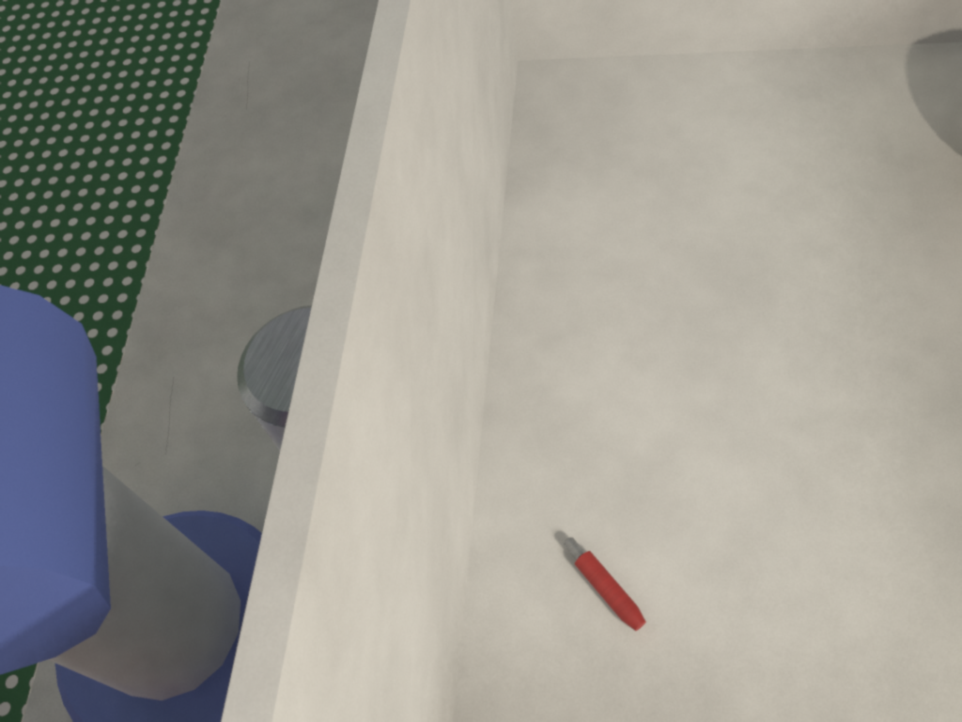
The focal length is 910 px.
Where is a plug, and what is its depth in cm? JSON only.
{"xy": [606, 586], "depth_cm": 40.3}
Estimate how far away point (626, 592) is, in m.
0.40
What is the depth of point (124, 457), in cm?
48.4
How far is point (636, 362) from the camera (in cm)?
46.9
